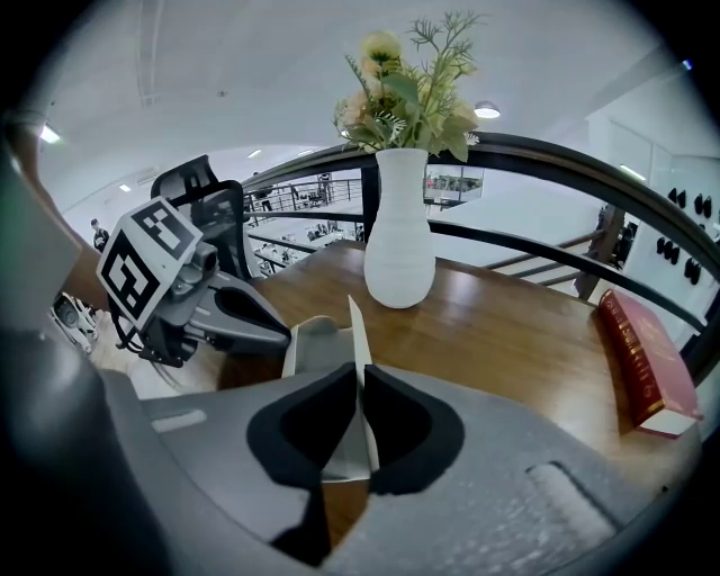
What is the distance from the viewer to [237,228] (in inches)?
24.34

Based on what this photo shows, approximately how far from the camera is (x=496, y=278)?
29.1cm

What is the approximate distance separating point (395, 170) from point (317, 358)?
215 mm

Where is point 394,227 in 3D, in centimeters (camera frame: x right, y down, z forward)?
(4.1, -6.4, 19.1)

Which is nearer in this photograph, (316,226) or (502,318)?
(502,318)

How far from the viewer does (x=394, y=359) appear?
17.8 centimetres

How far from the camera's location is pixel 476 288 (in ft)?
0.89

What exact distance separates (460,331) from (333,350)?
0.16 metres

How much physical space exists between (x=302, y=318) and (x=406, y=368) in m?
0.16

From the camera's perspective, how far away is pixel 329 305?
26.5cm

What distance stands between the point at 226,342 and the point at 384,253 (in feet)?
0.65

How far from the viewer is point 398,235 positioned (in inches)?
7.50

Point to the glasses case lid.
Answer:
(358, 333)

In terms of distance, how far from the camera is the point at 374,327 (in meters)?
0.22

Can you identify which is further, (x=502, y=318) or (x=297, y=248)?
(x=297, y=248)

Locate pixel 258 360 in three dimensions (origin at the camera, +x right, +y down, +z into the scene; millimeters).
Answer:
(-126, 97, 183)

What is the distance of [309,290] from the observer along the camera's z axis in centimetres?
30.2
